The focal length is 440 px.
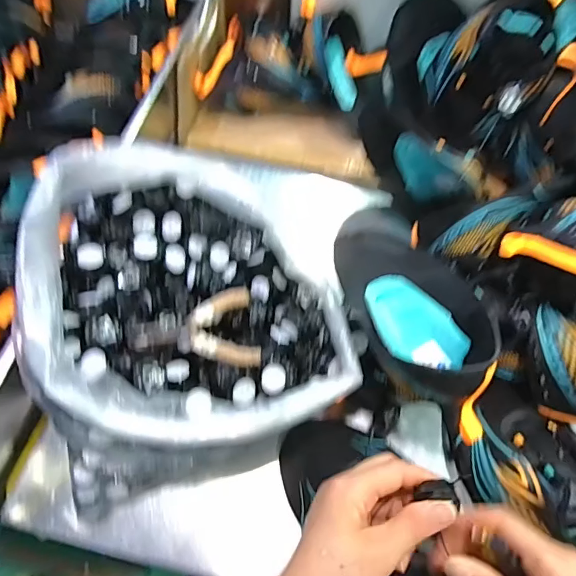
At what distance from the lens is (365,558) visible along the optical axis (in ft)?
0.83

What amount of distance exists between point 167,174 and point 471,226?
308 mm

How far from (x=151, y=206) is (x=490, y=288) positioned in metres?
0.35

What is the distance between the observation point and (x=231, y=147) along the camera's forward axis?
0.65m

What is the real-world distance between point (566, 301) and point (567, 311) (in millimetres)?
10

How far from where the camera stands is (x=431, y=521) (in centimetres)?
26.6

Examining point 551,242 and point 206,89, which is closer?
point 551,242

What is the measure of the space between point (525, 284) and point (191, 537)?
41.5 cm

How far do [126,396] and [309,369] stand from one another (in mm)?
153

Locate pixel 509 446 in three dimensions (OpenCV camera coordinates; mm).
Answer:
(206, 147, 409)

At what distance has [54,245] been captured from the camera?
353 mm

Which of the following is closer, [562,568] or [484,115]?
[562,568]

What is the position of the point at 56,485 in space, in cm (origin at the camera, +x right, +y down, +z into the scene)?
(-21.6, 18.5, 40.8)

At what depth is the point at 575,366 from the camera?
0.39 metres

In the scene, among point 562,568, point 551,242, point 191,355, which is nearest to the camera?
point 562,568

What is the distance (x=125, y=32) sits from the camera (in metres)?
0.60

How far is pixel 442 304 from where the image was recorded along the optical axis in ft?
1.38

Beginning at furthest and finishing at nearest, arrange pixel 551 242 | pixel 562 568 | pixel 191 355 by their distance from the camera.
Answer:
1. pixel 551 242
2. pixel 191 355
3. pixel 562 568

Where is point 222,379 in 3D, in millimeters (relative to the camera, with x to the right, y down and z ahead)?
(-54, 75, 365)

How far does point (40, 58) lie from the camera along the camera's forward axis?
2.080 feet

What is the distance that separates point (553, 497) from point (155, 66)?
2.128ft

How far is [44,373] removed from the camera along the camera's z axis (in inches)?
12.09

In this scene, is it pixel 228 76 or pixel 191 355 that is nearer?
pixel 191 355
